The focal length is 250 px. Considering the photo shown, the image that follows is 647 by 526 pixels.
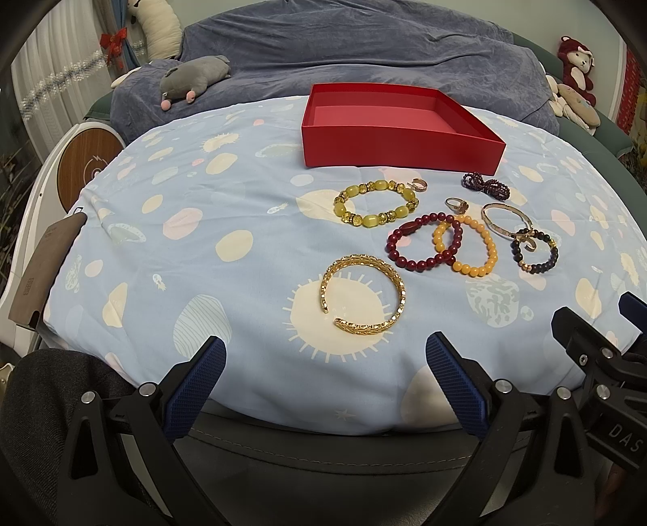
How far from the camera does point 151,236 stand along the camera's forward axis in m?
0.214

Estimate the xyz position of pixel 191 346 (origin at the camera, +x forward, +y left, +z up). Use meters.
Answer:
(0.143, 0.089, -0.056)

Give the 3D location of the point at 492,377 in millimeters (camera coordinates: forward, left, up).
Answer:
(121, -108, -74)

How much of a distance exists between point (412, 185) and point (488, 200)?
92 millimetres

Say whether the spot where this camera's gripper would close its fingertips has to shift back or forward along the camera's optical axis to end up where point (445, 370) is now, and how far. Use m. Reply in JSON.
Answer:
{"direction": "back", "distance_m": 0.044}

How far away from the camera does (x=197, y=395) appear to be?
76mm

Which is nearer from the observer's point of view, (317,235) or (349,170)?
(317,235)

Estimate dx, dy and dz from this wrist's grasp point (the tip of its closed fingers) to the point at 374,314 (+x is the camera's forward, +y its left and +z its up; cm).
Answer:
(2.5, -3.3, 0.2)

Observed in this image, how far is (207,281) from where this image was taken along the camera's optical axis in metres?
0.177

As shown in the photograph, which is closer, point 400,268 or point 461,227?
point 400,268

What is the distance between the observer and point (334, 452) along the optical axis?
11.0 cm

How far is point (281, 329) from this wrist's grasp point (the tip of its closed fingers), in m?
0.034

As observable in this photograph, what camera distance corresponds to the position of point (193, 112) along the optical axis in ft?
2.662

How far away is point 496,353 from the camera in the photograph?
0.426 ft

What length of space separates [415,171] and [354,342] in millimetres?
201

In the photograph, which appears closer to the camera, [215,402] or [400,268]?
[215,402]

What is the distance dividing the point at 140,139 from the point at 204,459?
698 mm

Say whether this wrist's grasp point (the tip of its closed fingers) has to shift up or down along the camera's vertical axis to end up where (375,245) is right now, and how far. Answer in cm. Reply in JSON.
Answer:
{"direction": "up", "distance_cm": 4.8}

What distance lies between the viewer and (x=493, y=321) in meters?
0.144

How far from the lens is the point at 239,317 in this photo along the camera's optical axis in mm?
157

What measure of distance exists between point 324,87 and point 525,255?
0.412 metres

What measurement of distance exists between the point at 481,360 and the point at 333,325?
0.102 metres

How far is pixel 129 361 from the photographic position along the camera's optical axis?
0.136 metres

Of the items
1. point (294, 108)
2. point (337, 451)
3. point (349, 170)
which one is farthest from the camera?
point (294, 108)

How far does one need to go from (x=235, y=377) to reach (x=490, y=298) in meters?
0.183

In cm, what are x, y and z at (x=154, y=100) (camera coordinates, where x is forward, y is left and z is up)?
(77.5, 79.7, 76.4)

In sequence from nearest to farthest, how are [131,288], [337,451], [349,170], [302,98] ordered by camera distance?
1. [337,451]
2. [131,288]
3. [349,170]
4. [302,98]
